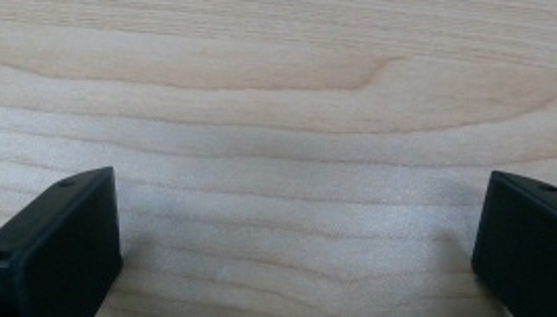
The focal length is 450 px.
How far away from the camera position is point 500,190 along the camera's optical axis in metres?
0.085

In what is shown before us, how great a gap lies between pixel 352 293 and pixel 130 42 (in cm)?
9.4

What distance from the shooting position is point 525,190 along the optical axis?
0.262ft

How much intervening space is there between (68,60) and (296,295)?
92mm

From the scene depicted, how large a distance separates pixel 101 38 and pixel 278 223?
0.256 feet

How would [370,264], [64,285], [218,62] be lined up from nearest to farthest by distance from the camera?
[64,285] < [370,264] < [218,62]

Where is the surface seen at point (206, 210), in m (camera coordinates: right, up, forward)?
(-0.018, -0.013, 0.108)

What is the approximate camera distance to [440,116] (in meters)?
0.124

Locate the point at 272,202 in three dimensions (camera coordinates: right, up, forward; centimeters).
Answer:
(-0.2, -1.1, 10.9)

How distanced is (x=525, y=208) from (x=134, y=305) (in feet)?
0.263

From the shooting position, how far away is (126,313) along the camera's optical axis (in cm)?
9.6

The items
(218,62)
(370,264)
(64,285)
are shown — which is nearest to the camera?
(64,285)

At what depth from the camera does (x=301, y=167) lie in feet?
0.375

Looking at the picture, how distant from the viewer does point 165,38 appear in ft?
0.436

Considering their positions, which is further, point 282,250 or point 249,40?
point 249,40

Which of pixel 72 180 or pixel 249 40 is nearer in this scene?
pixel 72 180

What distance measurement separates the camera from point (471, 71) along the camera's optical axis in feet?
0.433

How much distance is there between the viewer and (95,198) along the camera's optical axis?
0.074 metres

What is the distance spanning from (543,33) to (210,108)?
10.3 cm

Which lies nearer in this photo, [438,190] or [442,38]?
[438,190]

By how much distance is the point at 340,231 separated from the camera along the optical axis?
0.351 ft

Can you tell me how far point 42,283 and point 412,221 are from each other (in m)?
0.082

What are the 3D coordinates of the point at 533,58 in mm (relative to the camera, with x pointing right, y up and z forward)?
(74, 29, 135)
